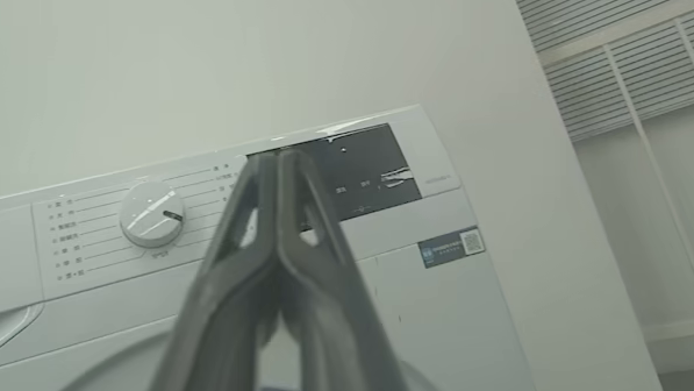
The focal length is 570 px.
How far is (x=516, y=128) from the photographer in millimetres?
1331

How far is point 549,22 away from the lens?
6.626ft

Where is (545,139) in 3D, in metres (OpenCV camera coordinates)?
(0.455, -0.132, 1.346)

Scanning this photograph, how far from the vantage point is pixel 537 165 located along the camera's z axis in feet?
4.358

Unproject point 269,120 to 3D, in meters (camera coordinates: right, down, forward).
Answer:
(-0.164, -0.154, 1.160)

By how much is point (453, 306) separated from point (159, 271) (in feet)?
0.883

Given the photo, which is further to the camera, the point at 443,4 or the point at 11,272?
the point at 443,4

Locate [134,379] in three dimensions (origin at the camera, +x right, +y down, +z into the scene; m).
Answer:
(-0.177, 0.152, 0.476)

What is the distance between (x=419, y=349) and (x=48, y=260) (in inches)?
12.99

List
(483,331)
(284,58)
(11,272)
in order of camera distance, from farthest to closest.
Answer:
(284,58) → (483,331) → (11,272)

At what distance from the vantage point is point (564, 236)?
132.0 cm

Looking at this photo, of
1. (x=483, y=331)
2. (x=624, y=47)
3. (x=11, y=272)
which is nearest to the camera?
(x=11, y=272)

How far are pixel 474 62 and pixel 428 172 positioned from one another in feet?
2.721

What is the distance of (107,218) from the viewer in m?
0.486

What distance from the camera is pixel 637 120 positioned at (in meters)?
1.976

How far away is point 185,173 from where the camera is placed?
0.520m

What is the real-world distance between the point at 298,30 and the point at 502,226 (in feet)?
2.025

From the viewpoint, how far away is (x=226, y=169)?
1.754ft

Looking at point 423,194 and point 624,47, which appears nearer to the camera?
point 423,194

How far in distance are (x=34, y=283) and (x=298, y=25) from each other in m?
0.896

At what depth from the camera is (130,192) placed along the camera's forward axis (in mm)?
486

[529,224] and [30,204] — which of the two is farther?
[529,224]

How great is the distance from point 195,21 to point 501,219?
784 mm
